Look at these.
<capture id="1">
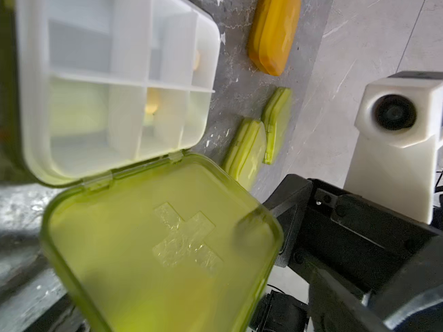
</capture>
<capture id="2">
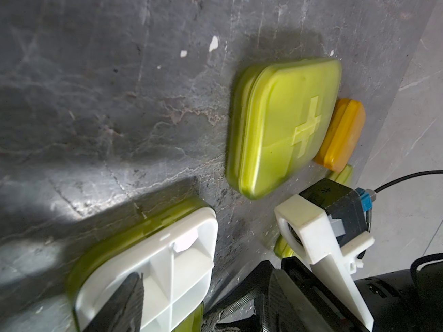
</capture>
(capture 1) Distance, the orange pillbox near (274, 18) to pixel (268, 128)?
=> Approx. 13.5 centimeters
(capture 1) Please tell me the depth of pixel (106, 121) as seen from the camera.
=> Approx. 9.1 centimeters
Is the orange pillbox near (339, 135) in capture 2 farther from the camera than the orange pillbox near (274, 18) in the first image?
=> Yes
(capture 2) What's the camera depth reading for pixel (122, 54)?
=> Approx. 6.7 centimeters
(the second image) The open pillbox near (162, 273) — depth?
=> Approx. 9.7 centimeters
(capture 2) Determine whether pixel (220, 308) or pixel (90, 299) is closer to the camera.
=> Pixel (90, 299)
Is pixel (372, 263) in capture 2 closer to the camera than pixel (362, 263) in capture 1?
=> No
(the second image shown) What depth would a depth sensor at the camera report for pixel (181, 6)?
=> Approx. 7.6 centimeters
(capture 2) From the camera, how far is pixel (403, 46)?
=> Approx. 40.7 centimeters
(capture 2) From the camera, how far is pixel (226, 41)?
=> Approx. 9.7 centimeters
